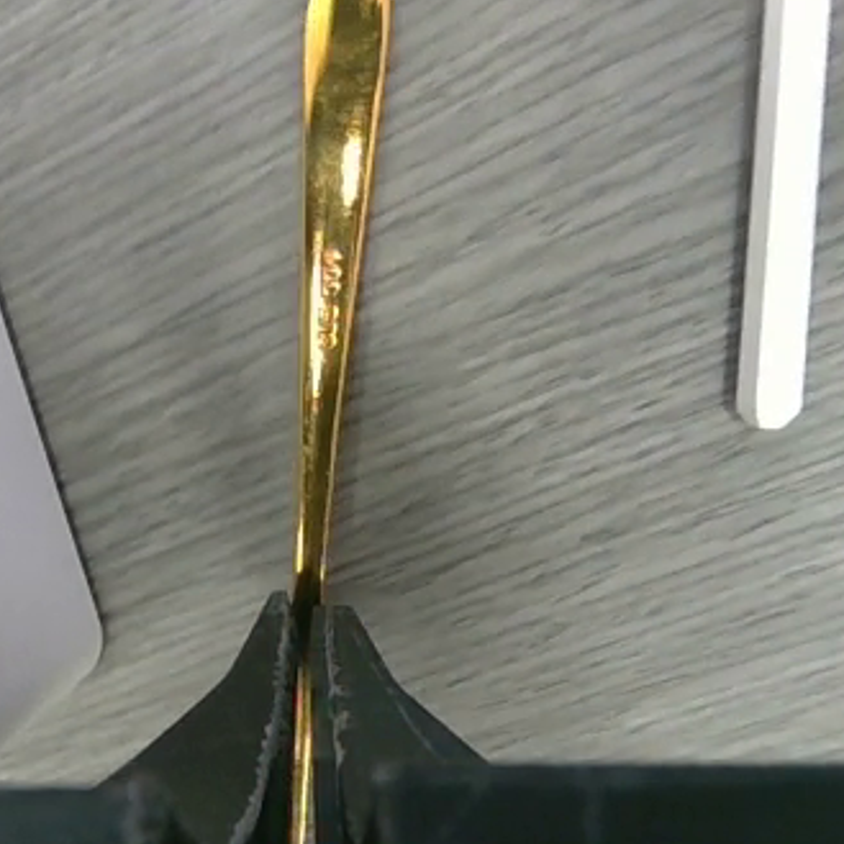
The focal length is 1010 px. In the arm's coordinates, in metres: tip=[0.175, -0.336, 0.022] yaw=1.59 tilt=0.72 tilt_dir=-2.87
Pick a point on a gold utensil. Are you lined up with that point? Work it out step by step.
Gold utensil: at (347, 19)
Where the gripper would land if lowered vertically: (326, 604)
Offset right in the picture ≈ 0.005 m
Offset up in the picture ≈ 0.084 m
Picture right, in the arm's axes = (cos(yaw), sin(yaw)) = (cos(1.59), sin(1.59)) = (-0.019, 1.000)
Picture up, in the arm's axes = (-sin(yaw), cos(yaw)) = (-1.000, -0.019)
Move = offset right · picture right + offset up · picture up = 0.005 · (-0.019, 1.000) + 0.084 · (-1.000, -0.019) = (-0.084, 0.003) m
New position = tip + move = (0.175, -0.336) + (-0.084, 0.003) = (0.091, -0.333) m
Length of the move = √((-0.084)² + 0.003²) = 0.084 m
Lined up (within 0.02 m)? 0.084 ≥ 0.02, so no
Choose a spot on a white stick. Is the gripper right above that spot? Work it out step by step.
White stick: at (770, 375)
Where the gripper would land if lowered vertically: (326, 604)
Offset right in the picture ≈ 0.061 m
Offset up in the picture ≈ 0.037 m
Picture right, in the arm's axes = (cos(yaw), sin(yaw)) = (cos(1.59), sin(1.59)) = (-0.019, 1.000)
Picture up, in the arm's axes = (-sin(yaw), cos(yaw)) = (-1.000, -0.019)
Move = offset right · picture right + offset up · picture up = 0.061 · (-0.019, 1.000) + 0.037 · (-1.000, -0.019) = (-0.038, 0.060) m
New position = tip + move = (0.175, -0.336) + (-0.038, 0.060) = (0.137, -0.276) m
Length of the move = √((-0.038)² + 0.060²) = 0.071 m
Lined up (within 0.02 m)? 0.071 ≥ 0.02, so no
